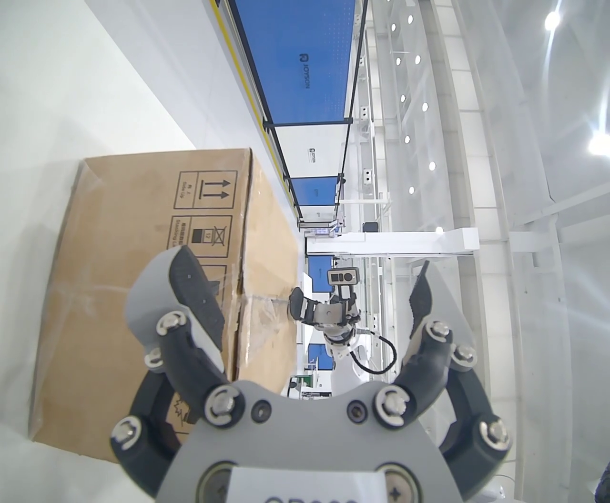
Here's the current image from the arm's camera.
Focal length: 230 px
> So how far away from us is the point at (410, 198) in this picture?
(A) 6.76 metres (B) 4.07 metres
A
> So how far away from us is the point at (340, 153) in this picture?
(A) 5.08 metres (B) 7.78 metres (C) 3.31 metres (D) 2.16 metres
C
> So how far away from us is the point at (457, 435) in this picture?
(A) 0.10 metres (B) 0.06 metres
B
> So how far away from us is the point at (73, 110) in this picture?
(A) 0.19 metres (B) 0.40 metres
A
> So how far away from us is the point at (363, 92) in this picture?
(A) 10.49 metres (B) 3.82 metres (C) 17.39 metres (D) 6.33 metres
D
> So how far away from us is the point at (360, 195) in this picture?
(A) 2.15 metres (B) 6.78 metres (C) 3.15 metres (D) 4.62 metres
B
